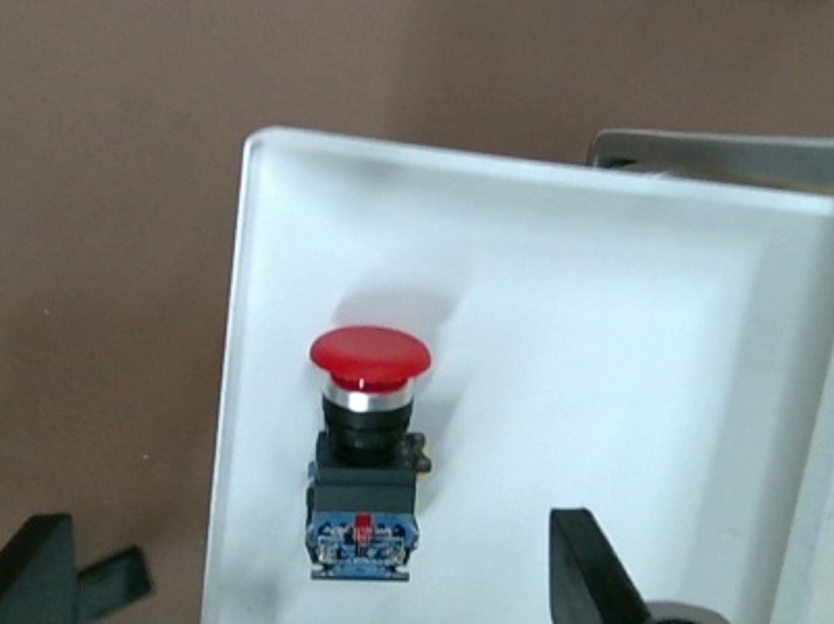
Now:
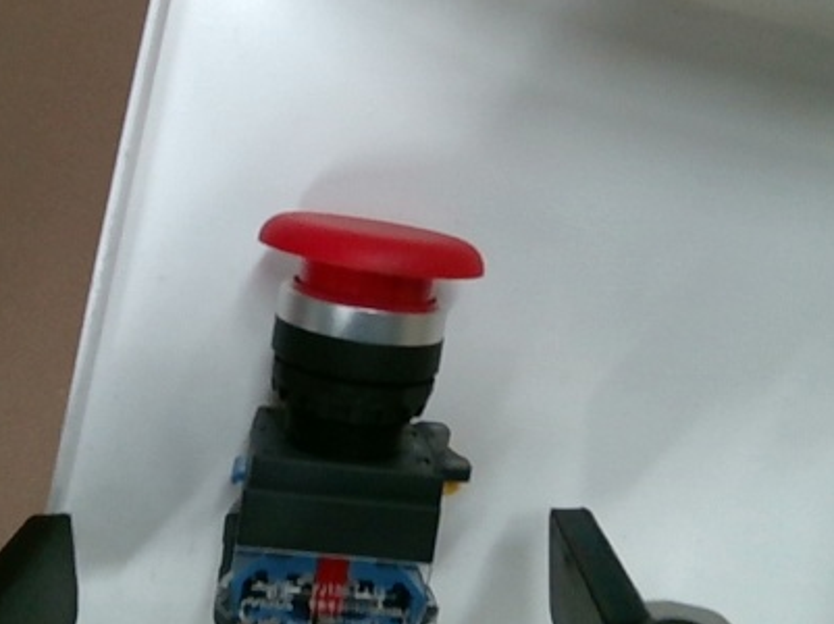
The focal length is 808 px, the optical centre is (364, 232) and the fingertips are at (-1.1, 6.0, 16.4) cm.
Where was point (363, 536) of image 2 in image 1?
[377, 503]
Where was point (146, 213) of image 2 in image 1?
[247, 333]
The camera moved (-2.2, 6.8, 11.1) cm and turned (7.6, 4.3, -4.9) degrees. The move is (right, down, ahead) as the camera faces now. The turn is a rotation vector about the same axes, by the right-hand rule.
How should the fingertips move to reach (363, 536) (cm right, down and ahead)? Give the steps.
In image 1: (377, 503)
Lens distortion: small
With the camera's turn undone = (377, 503) rotated by (-7.6, -4.3, 4.9) degrees = (286, 627)
Disparity in y = 627 − 536 = 91 px
Pixels from centre = 627 − 232 = 395 px
Depth = (focal length × move down − pixels from centre × move ahead) / disparity = (808 × 6.8 − 395 × 11.1) / 91 = (5494.4 − 4384.5) / 91 = 1109.9 / 91 = 12.2 cm
Right of the camera = (x − centre x) × depth / focal length = (363 − 364) × 12.2 / 808 = 0.0 cm
Down from the camera = (y − centre y) × depth / focal length = (536 − 232) × 12.2 / 808 = 4.6 cm
Offset = (right, down, depth) − fingertips = (0.0, 4.6, 12.2) − (-1.1, 6.0, 16.4) = (1.1, -1.4, -4.2) cm
If I closed now, would that point be between the fingertips? no
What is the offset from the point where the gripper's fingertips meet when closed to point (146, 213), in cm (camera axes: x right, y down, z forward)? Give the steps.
In image 1: (247, 333)
Lens distortion: small
With the camera's turn undone = (247, 333) rotated by (-7.6, -4.3, 4.9) degrees = (167, 433)
Disparity in y = 433 − 213 = 220 px
Pixels from centre = 433 − 232 = 201 px
Depth = (focal length × move down − pixels from centre × move ahead) / disparity = (808 × 6.8 − 201 × 11.1) / 220 = (5494.4 − 2231.1) / 220 = 3263.3 / 220 = 14.8 cm
Right of the camera = (x − centre x) × depth / focal length = (146 − 364) × 14.8 / 808 = -4.0 cm
Down from the camera = (y − centre y) × depth / focal length = (213 − 232) × 14.8 / 808 = -0.3 cm
Offset = (right, down, depth) − fingertips = (-4.0, -0.3, 14.8) − (-1.1, 6.0, 16.4) = (-2.9, -6.3, -1.6) cm
If I closed now, would that point be between the fingertips? no
